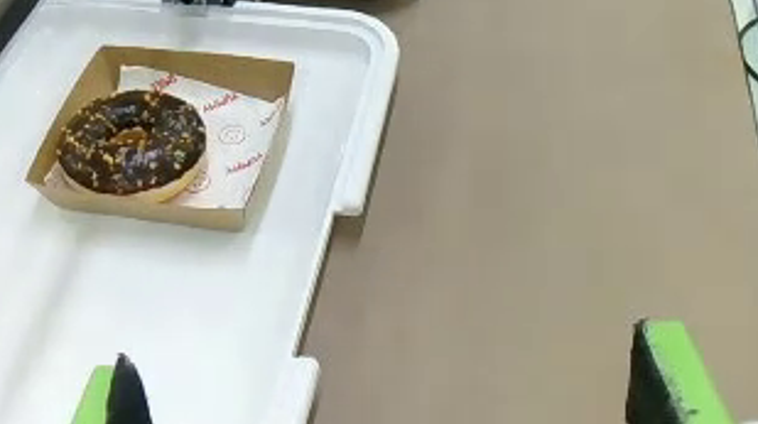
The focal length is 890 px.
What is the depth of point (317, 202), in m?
0.53
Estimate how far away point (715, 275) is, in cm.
47.8
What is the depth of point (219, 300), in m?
0.48
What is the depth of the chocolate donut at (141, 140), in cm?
55.9
